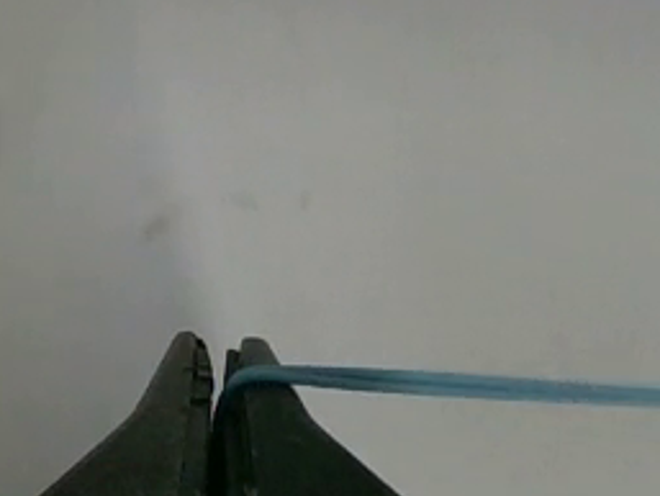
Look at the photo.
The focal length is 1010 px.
- Is the surface at (422, 212) less than 28 centimetres from the camera?
- no
- How far from the camera would you say the surface at (651, 11) is? No need to be exact. Answer in a sentence.
- It's about 39 centimetres away.
- What distance separates the surface at (301, 55) from the surface at (150, 271)? No need to be exact. Tell me briefly.
- Roughly 10 centimetres in a straight line.
- What distance separates the surface at (152, 129) from the camera? No need to be exact. Answer in a sentence.
- The depth is 37 centimetres.
- Distance of the surface at (581, 21) relative to the surface at (422, 212)? No need to be exact. Tell me briefly.
- Around 10 centimetres, point to point.
- please estimate depth for the surface at (581, 21)
No need to be exact. Answer in a sentence.
- Its depth is about 39 centimetres.
- depth of the surface at (150, 271)
No need to be exact. Answer in a sentence.
- I'd say 35 centimetres.
- Compute the depth of the surface at (301, 55) in camera coordinates. No need to be exact. Tell me briefly.
- About 38 centimetres.
